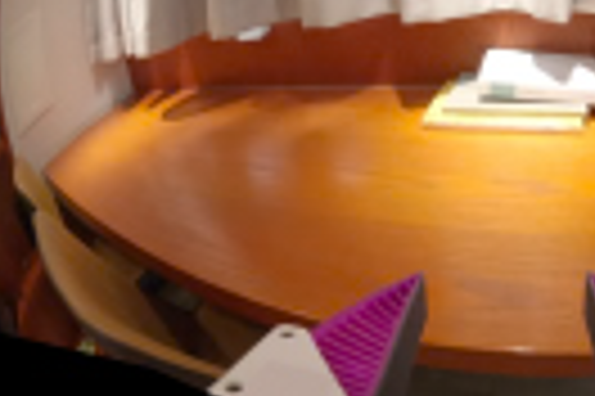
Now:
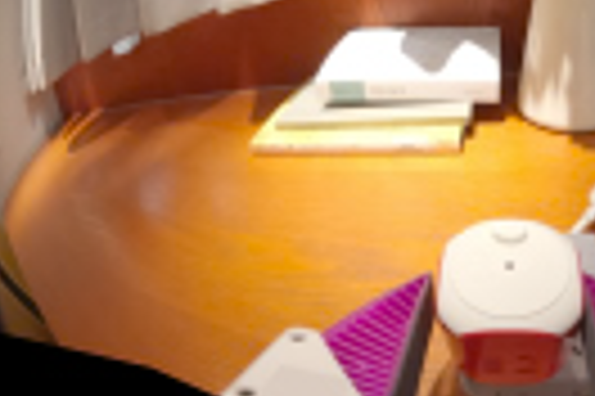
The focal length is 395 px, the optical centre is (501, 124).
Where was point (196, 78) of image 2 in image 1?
[330, 71]
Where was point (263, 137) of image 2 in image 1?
[432, 116]
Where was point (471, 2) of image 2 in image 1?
[577, 37]
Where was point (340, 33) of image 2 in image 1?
[481, 50]
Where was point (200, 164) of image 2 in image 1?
[369, 134]
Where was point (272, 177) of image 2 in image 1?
[448, 143]
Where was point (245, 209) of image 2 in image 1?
[434, 162]
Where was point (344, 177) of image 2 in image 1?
[507, 145]
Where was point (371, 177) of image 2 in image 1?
[526, 146]
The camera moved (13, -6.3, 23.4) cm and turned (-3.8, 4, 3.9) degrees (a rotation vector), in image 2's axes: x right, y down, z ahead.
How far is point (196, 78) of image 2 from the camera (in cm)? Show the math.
Same point in image 1: (330, 71)
Lens distortion: too large to triangulate
Estimated depth ≈ 60.5 cm
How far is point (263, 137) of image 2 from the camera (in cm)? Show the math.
Same point in image 1: (432, 116)
Lens distortion: too large to triangulate
Estimated depth ≈ 43.1 cm
